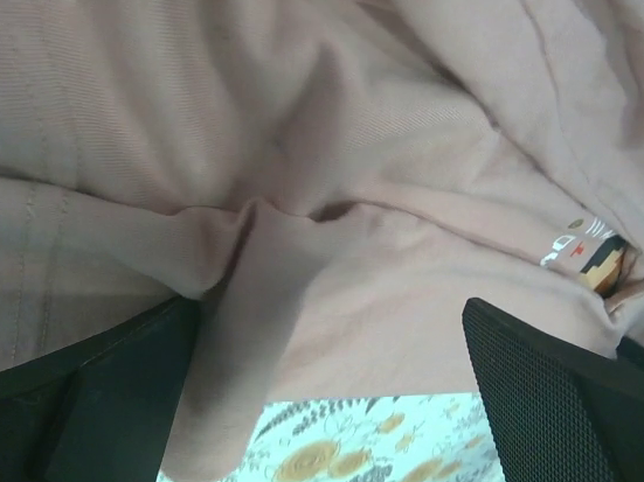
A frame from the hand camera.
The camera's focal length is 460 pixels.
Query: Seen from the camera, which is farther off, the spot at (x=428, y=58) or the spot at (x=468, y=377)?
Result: The spot at (x=468, y=377)
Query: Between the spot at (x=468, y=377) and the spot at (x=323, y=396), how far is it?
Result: 101 mm
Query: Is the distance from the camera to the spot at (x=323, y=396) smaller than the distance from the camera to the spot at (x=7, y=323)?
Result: No
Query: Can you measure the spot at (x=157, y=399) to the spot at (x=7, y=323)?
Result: 48 mm
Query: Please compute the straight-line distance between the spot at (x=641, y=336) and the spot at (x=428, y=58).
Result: 348 mm
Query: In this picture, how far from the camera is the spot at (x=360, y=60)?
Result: 130 mm
